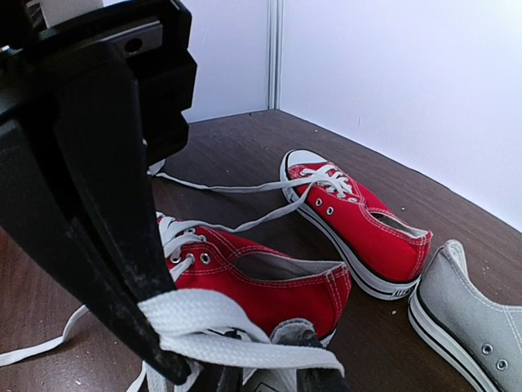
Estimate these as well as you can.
Starting above the grey shoe at <474, 331>, does the gripper need to move right in the image to reach the red sneaker at <385, 251>?
1. no
2. yes
1

To carry something from the red sneaker at <385, 251> over to the grey shoe at <474, 331>, which direction in the camera image does the arm travel, right or left?
1. left
2. right
2

Assuming identical actual sizes, which would cover more pixels: the red sneaker at <385, 251> or the grey shoe at <474, 331>?
1. the grey shoe
2. the red sneaker
1

If your eyes travel up the frame, which of the grey shoe at <474, 331> or the red sneaker at <385, 251> is the final one they meet?
1. the grey shoe
2. the red sneaker
2

